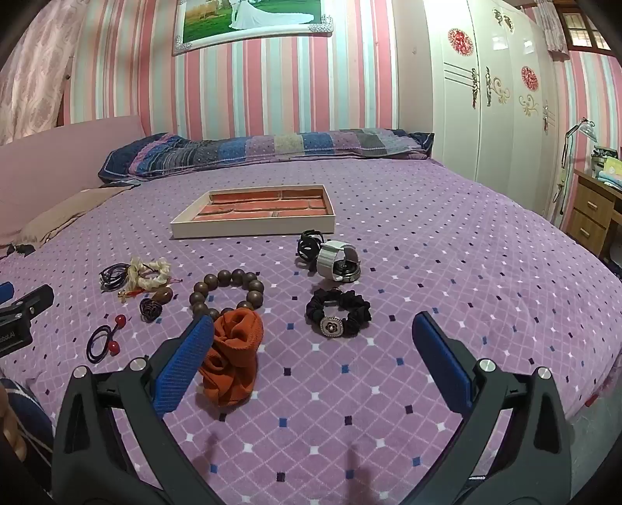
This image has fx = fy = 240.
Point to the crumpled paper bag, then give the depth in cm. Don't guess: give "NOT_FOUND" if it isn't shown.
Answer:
NOT_FOUND
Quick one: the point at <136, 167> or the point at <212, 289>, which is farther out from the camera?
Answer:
The point at <136, 167>
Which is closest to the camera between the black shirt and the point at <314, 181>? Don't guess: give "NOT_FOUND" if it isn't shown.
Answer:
NOT_FOUND
